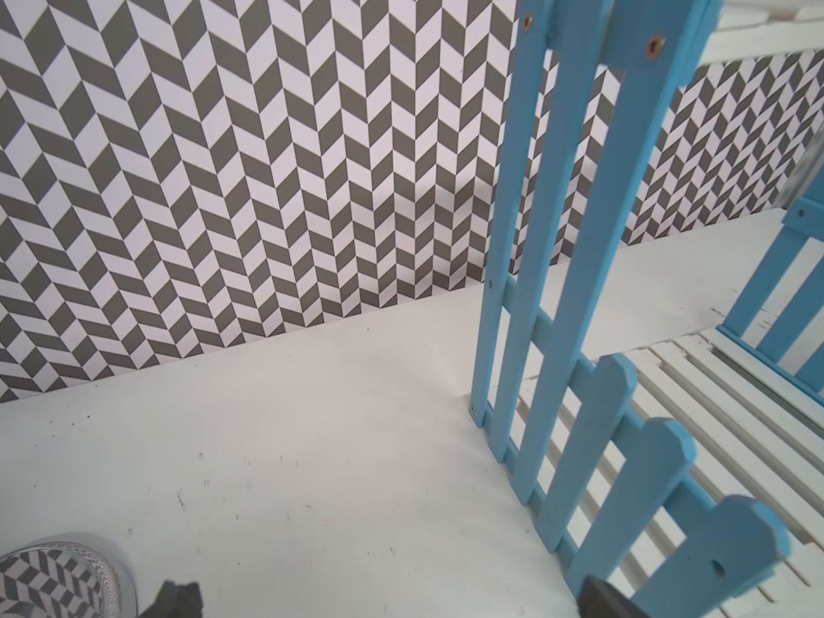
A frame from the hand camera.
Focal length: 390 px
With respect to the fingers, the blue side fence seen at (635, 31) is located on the right.
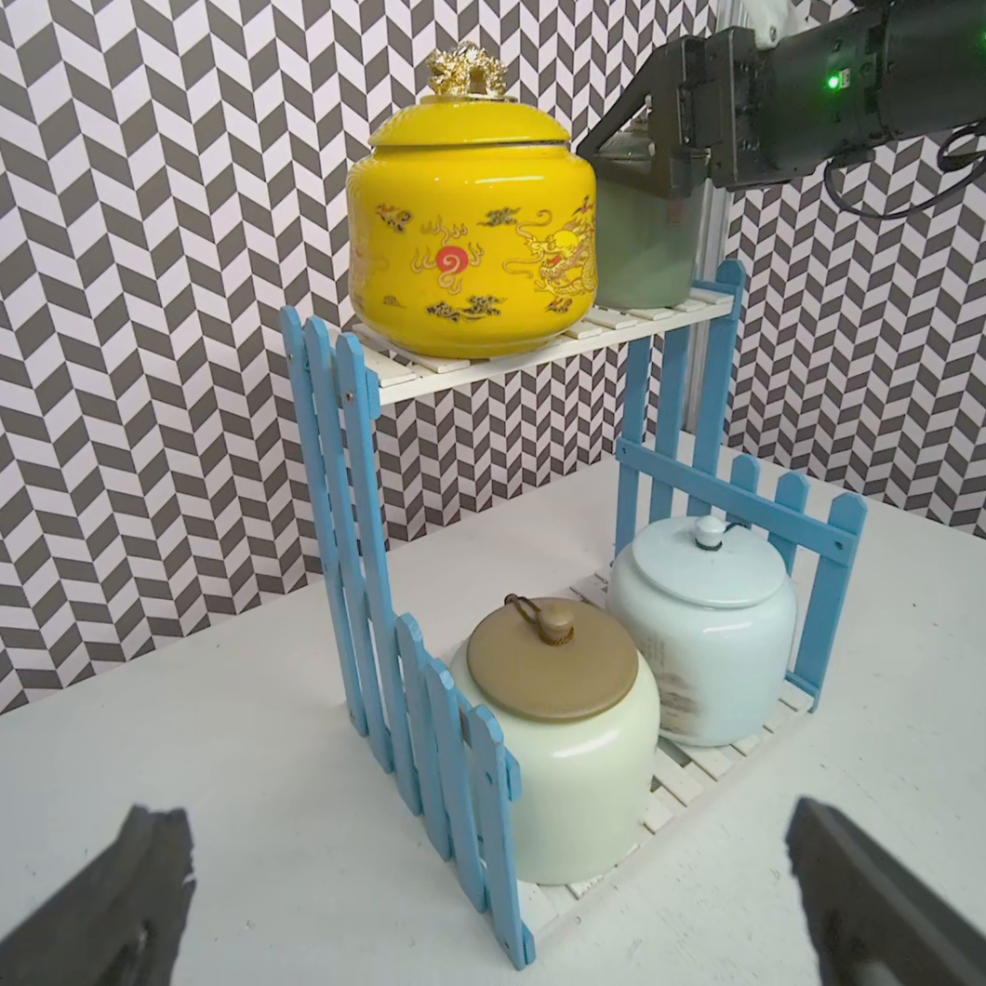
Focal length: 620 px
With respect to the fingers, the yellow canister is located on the right.
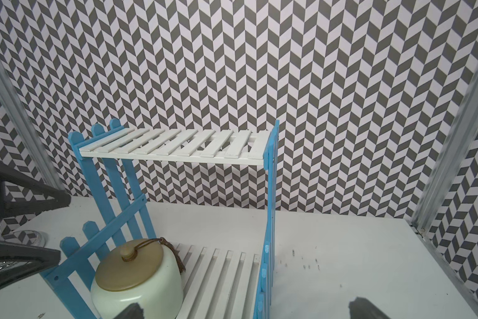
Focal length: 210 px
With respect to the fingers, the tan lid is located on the left.
